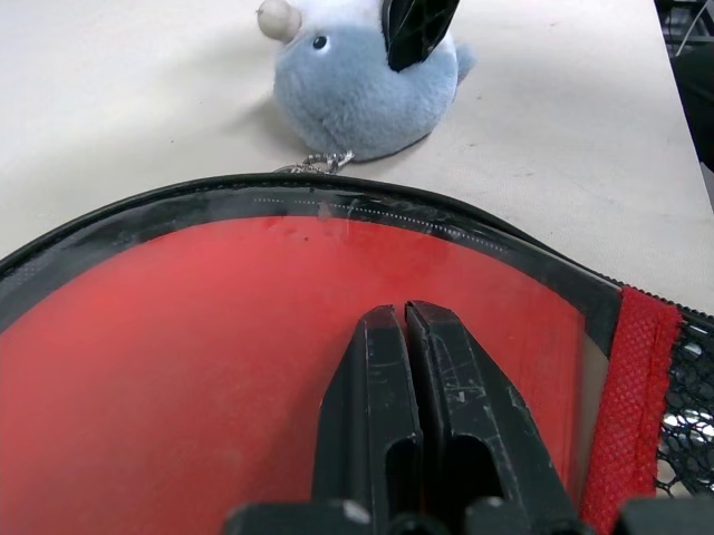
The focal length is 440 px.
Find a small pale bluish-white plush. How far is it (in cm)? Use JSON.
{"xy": [340, 95], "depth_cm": 16.9}
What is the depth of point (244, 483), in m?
0.087
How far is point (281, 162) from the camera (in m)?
0.181
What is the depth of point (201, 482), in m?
0.087
